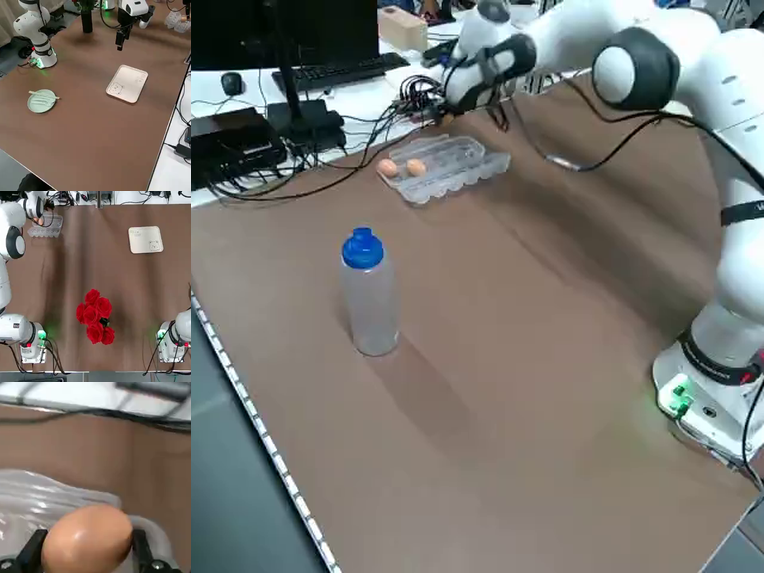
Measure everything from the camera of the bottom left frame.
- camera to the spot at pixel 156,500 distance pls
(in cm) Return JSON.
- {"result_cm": 28.6}
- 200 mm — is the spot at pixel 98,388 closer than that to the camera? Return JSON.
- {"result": false}
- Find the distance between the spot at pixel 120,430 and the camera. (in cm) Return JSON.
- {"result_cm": 30.6}
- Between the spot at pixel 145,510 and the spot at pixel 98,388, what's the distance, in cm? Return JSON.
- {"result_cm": 17.0}
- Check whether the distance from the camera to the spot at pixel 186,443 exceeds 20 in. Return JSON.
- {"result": false}
